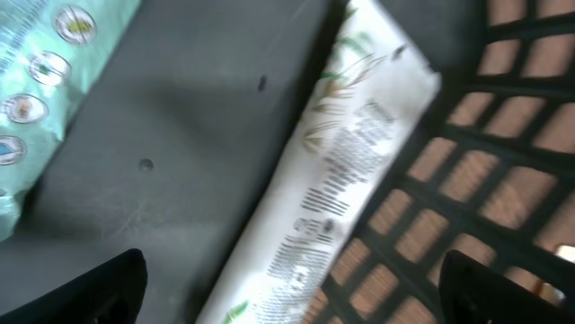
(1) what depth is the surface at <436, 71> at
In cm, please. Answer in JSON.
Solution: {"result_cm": 17.2}
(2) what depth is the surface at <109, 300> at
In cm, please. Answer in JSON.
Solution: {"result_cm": 7.7}
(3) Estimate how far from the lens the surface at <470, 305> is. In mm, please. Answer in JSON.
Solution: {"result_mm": 73}
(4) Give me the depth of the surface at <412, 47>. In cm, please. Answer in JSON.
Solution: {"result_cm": 16.3}
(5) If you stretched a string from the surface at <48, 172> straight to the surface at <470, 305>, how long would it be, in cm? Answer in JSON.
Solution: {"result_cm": 17.1}
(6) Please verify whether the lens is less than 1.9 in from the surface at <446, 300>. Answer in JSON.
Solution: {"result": false}
